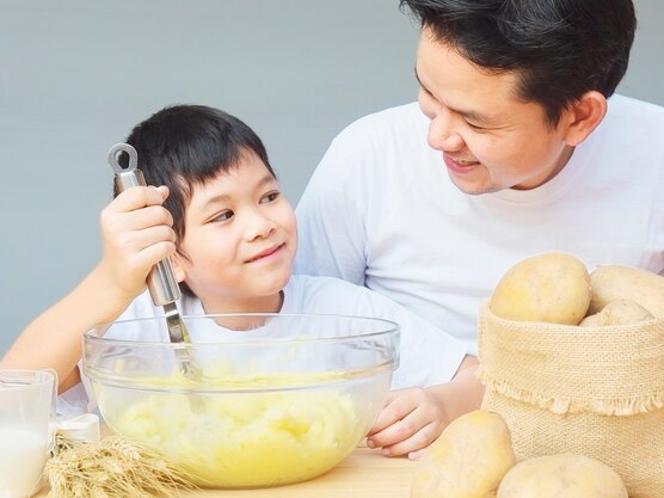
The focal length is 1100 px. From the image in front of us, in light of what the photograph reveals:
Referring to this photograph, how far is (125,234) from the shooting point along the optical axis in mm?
1245

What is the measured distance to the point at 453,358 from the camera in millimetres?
1580

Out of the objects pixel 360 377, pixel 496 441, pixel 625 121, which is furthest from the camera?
pixel 625 121

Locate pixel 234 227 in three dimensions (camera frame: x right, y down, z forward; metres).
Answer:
(-0.14, -0.03, 1.55)

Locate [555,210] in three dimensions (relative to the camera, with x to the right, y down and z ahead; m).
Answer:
(0.35, -0.06, 1.70)

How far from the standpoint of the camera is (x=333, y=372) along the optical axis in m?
1.04

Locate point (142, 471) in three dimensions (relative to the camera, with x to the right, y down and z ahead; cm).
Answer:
(-17, 20, 97)

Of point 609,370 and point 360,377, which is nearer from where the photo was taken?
point 609,370

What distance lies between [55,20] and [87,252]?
20.8 inches

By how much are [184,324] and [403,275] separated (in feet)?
2.36

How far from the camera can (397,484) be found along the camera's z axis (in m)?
1.04

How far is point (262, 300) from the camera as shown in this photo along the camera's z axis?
165 cm

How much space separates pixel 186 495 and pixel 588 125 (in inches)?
31.9

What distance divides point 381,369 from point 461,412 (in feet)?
1.00

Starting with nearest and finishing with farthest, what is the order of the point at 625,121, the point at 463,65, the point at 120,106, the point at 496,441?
the point at 496,441, the point at 463,65, the point at 625,121, the point at 120,106

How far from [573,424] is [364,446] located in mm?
373

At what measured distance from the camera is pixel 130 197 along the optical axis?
1220mm

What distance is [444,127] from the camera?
1414 millimetres

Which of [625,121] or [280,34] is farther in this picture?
[280,34]

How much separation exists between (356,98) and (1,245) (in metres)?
0.88

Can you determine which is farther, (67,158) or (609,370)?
(67,158)

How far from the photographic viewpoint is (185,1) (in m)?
2.51

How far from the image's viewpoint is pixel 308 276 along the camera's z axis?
1756 millimetres
